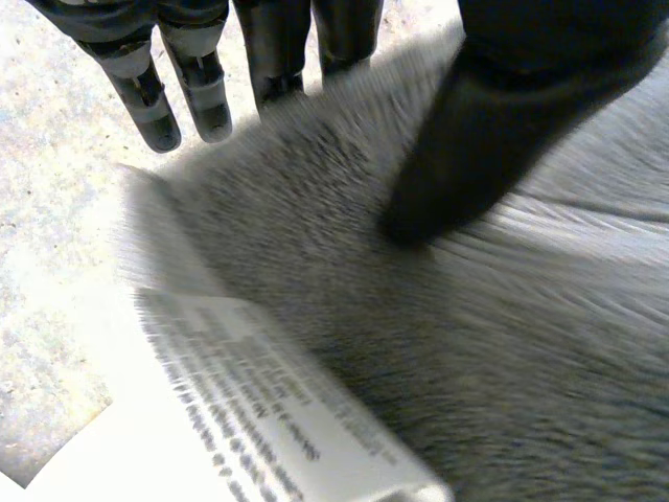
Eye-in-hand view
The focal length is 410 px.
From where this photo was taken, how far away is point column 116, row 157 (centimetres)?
Point column 116, row 157 sits 43.4 cm from the camera.
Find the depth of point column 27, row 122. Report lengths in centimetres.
The camera is separated from point column 27, row 122 by 40.2 cm.
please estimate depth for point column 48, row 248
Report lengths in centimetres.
Point column 48, row 248 lies at roughly 41.6 cm from the camera.
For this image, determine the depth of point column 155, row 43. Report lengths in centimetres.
Seen from the camera, point column 155, row 43 lies at a depth of 44.1 cm.
